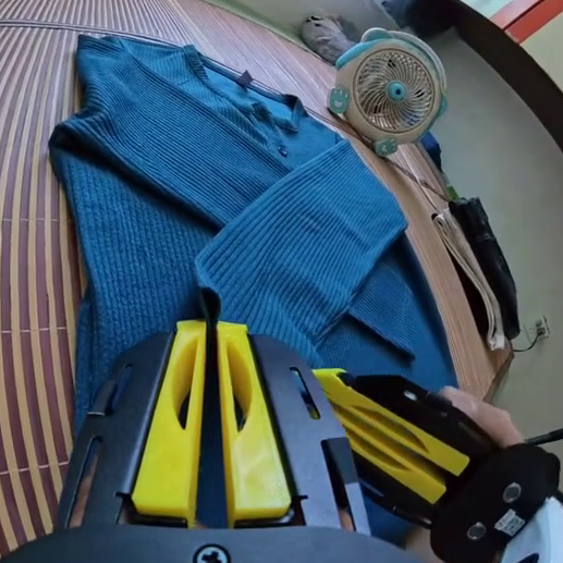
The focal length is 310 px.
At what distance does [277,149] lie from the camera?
0.45 meters

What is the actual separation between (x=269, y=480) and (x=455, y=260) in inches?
40.49

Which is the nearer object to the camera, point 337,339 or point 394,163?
point 337,339

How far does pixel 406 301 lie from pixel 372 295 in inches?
4.21

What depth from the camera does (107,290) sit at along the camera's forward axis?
0.17 metres

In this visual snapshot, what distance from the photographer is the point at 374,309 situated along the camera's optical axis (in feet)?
1.41

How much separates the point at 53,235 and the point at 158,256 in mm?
82

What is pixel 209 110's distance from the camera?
1.199 feet

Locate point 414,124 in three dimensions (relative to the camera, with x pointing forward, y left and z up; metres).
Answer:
(0.847, -0.413, 0.466)

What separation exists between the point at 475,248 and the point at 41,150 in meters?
1.03

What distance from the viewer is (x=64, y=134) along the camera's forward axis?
199 millimetres

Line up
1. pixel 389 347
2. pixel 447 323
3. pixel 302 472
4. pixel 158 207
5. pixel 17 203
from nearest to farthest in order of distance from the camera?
pixel 302 472, pixel 17 203, pixel 158 207, pixel 389 347, pixel 447 323

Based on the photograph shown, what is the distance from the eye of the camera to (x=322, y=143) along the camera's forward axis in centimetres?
59.8

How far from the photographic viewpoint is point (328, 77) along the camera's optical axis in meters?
1.12

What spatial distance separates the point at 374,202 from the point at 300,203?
243mm

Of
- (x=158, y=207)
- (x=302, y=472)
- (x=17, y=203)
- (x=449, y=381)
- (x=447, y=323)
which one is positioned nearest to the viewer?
(x=302, y=472)

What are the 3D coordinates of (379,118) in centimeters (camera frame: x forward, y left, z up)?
(84.9, -30.6, 47.7)

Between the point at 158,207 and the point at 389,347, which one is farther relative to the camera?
the point at 389,347

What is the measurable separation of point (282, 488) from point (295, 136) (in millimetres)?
556

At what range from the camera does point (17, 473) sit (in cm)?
10.4

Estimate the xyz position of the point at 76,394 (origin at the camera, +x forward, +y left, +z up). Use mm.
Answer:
(142, 116, -64)

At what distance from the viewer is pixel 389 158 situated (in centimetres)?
99.1

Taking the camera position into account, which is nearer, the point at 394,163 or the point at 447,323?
the point at 447,323
